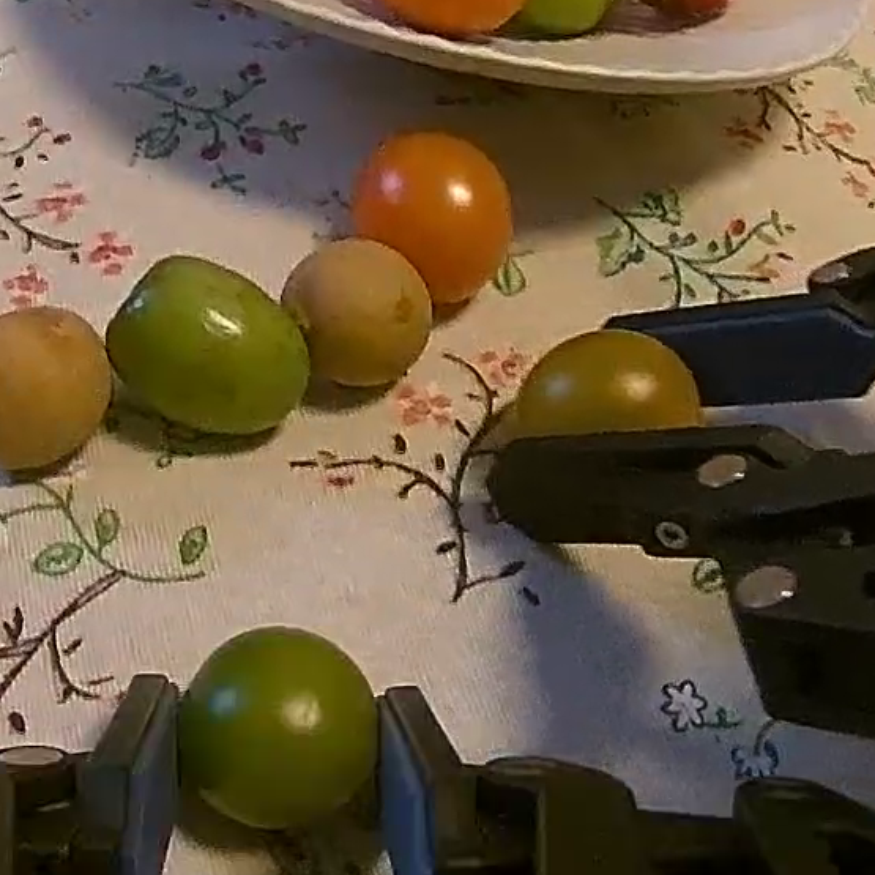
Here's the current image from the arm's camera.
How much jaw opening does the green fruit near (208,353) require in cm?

I'd estimate 3.3 cm.

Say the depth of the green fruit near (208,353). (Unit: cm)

Approximately 18.9 cm.

